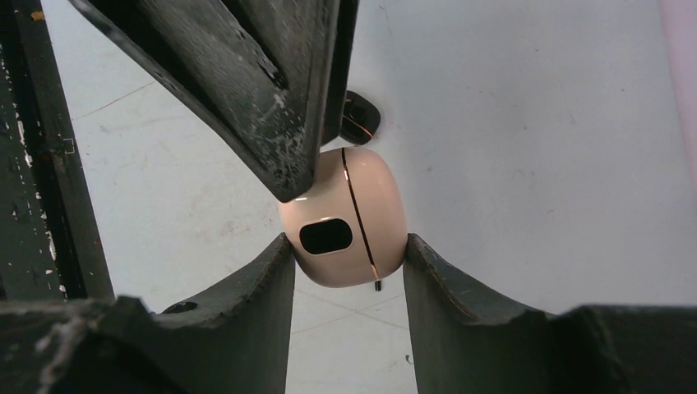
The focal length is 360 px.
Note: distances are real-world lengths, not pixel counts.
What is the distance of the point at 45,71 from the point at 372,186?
0.339 meters

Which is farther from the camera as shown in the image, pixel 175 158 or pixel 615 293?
pixel 615 293

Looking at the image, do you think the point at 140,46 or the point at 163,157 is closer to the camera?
the point at 140,46

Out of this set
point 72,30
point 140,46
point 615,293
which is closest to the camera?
point 140,46

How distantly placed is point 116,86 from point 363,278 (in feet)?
1.003

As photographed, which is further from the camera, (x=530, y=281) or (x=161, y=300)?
(x=530, y=281)

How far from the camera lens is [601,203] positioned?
1.452 feet

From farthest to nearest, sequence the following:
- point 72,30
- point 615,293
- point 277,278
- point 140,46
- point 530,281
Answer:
point 615,293
point 530,281
point 72,30
point 277,278
point 140,46

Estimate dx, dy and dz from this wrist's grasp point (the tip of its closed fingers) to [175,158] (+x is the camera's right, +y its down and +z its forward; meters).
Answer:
(-0.160, -0.054, 0.172)

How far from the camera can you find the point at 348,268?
5.11 inches

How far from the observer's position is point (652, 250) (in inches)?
18.25

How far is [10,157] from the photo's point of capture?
0.946 ft

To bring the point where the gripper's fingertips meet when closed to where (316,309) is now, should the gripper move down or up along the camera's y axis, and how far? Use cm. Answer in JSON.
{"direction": "down", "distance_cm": 9.3}

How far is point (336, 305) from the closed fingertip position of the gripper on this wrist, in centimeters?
22.6

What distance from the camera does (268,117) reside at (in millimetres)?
99

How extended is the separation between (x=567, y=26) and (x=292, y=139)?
48.1cm

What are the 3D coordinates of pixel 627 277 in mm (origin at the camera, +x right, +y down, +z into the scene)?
(356, 104, 451)

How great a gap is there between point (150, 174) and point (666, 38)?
0.661 meters

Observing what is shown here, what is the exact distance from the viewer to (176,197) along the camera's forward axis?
321 millimetres

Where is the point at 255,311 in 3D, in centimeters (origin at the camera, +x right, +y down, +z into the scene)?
(-2.2, 2.6, 8.0)

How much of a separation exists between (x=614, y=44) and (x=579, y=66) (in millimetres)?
66

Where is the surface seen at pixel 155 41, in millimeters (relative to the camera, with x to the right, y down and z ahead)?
(-48, -38, 86)

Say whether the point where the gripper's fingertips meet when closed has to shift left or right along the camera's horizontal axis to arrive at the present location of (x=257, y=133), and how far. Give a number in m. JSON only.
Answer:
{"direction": "left", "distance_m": 0.026}

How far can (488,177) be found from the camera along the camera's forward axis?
0.402 m

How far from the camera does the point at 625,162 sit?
0.455 meters

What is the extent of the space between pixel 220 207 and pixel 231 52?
0.261m

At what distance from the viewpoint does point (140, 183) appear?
31.4 cm
